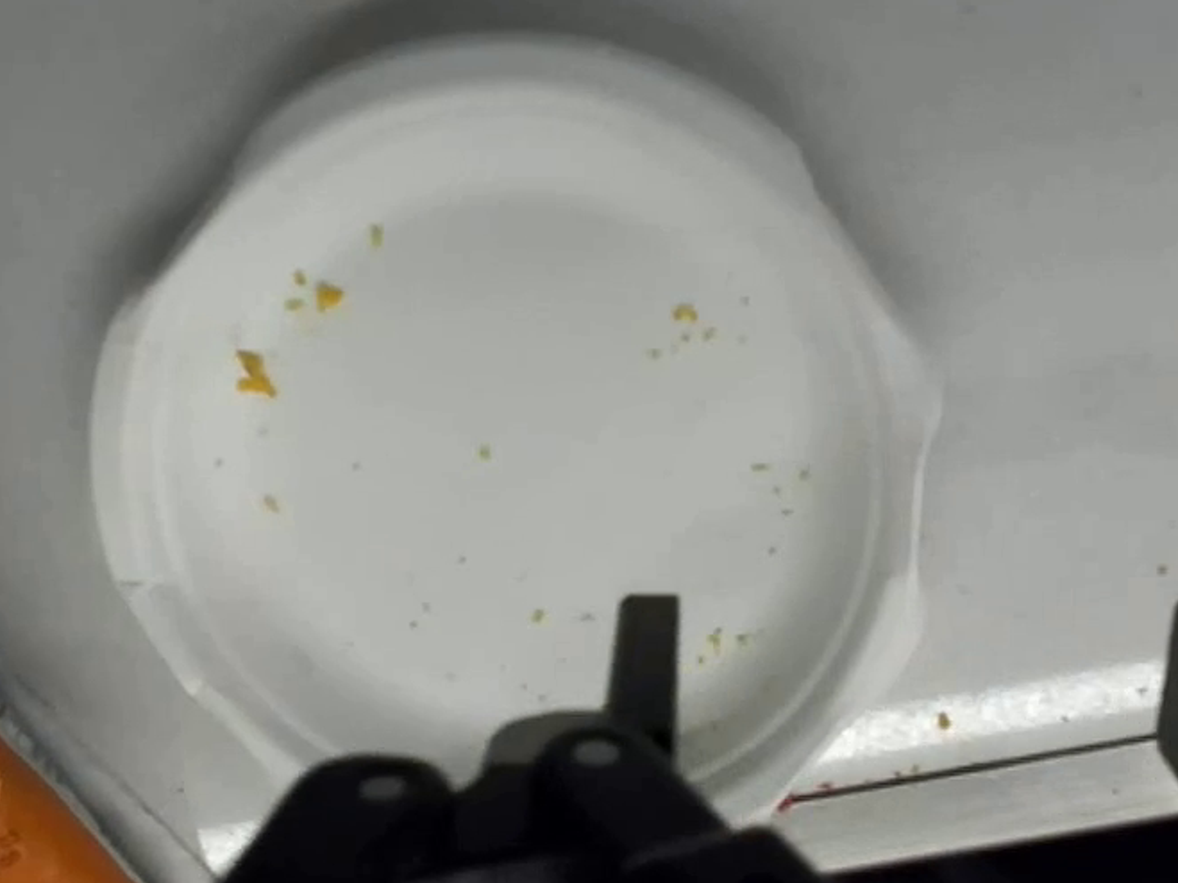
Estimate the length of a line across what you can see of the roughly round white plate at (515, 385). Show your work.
Real size ≈ 14.2 cm
Edges: (101, 370), (920, 459)
Size in the image = √((920 − 101)² + (459 − 370)²) = 824 px
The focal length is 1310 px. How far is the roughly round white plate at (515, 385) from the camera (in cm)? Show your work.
Distance = focal length × real size ÷ size in the image = 1310 × 14.2 ÷ 824 = 22.6 cm
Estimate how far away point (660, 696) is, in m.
0.135
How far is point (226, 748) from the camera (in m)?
0.261
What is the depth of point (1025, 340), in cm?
22.8
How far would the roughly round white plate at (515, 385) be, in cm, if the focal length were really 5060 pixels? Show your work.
Distance = focal length × real size ÷ size in the image = 5060 × 14.2 ÷ 824 = 87.2 cm
